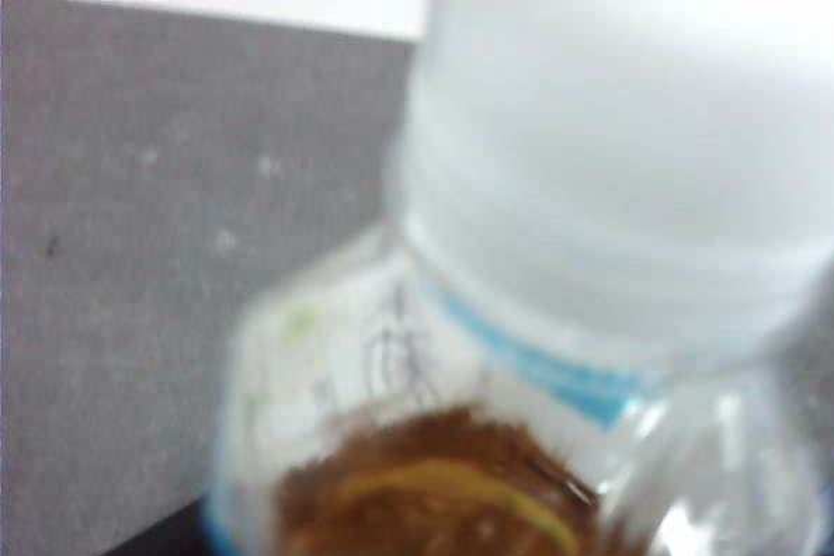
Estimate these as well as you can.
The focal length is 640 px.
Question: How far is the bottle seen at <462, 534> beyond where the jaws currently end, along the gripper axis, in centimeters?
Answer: 4.3 centimeters

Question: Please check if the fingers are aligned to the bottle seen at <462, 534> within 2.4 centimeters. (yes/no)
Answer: no

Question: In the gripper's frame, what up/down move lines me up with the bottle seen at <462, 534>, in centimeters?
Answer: down by 4.3 centimeters

